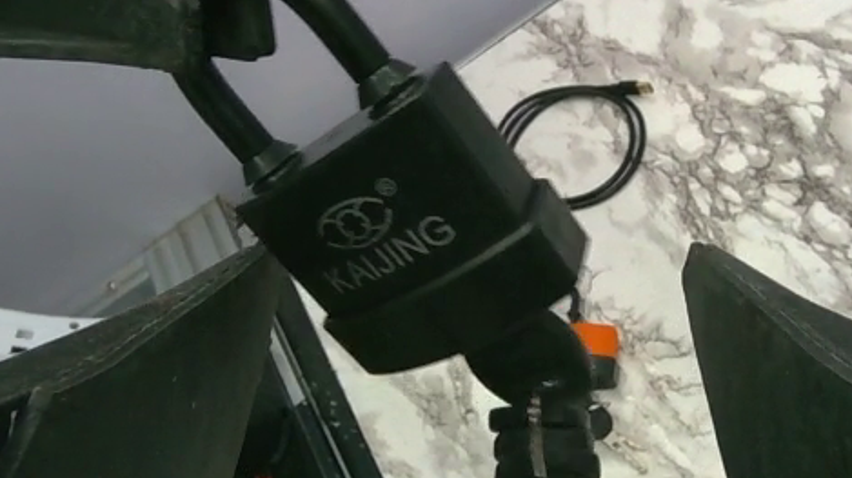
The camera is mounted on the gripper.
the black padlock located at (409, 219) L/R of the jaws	Left
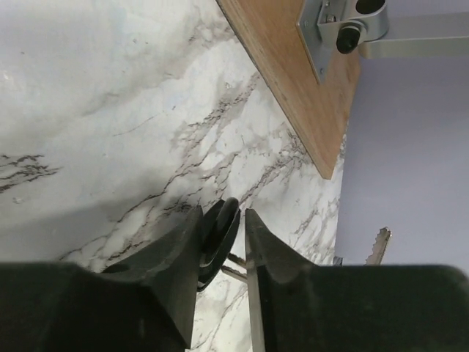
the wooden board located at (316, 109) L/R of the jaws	Right
